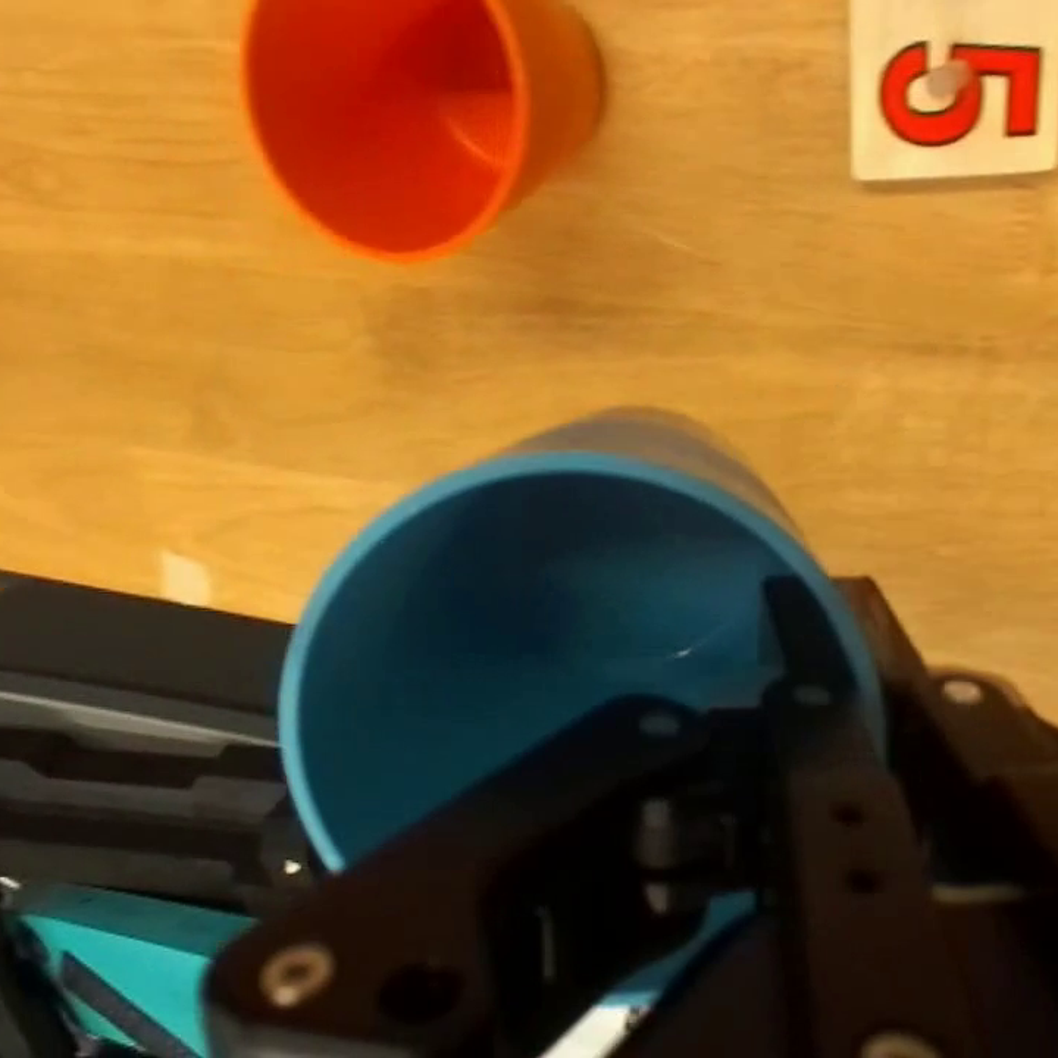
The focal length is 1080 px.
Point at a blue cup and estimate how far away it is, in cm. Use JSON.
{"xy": [544, 592], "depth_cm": 20.6}
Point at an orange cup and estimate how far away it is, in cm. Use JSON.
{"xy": [420, 97], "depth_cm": 33.4}
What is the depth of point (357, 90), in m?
0.310
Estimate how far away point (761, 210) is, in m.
0.329
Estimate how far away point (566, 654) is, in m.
0.211
